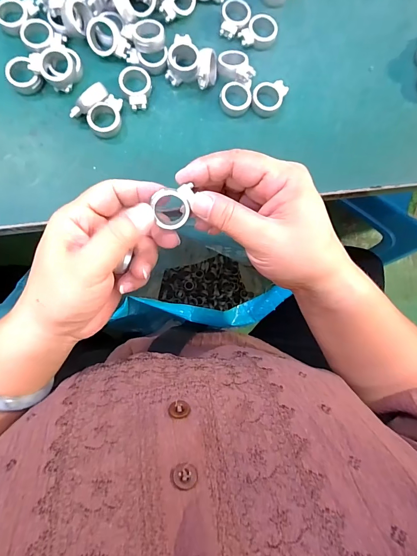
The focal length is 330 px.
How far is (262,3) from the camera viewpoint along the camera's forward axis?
0.301m

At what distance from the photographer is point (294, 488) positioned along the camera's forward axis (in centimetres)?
16.9

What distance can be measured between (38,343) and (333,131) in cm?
29.0

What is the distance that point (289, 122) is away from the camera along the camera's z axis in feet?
0.951

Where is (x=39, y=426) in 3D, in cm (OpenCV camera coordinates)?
(-10.2, 8.9, 20.0)

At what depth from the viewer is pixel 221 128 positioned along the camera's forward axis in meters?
0.284

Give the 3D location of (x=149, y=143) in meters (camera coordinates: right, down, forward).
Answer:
(-0.049, -0.112, 0.276)

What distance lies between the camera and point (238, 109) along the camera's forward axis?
11.02 inches

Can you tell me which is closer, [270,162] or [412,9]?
[270,162]

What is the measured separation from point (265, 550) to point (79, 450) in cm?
10.4

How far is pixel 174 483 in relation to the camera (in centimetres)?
17.5

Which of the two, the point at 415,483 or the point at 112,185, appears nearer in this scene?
the point at 415,483

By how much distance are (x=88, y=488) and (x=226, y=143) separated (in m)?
0.259

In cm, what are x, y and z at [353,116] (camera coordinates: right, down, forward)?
(13.0, -14.4, 29.7)

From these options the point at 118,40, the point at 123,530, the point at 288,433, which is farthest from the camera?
the point at 118,40

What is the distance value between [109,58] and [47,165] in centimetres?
10.5

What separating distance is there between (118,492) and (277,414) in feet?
0.316

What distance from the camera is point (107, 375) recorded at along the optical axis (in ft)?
0.759

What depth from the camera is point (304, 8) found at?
30.3 cm

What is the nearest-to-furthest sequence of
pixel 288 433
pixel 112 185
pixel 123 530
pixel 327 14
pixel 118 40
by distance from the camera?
pixel 123 530
pixel 288 433
pixel 112 185
pixel 118 40
pixel 327 14

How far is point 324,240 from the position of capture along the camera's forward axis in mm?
206

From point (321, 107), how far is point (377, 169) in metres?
0.074

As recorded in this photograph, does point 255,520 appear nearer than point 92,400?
Yes
